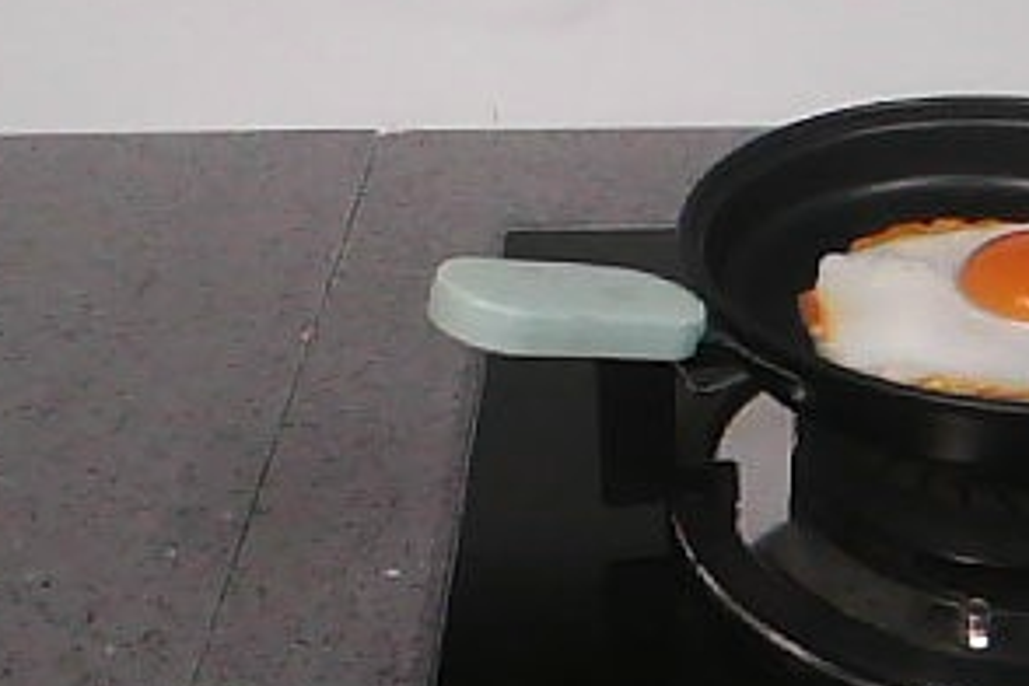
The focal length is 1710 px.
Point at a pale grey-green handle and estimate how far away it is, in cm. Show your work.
Position in the image: (512, 306)
Edges: (428, 301), (704, 320)
Size in pixels = √((704 - 428)² + (320 - 301)²) = 277 px
Real size ≈ 6.3 cm
Distance from the camera = focal length · real size / size in pixels = 1710 · 6.3 / 277 = 38.9 cm
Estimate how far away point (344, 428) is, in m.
0.532
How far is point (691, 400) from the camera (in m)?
0.481
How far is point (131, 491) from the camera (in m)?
0.507
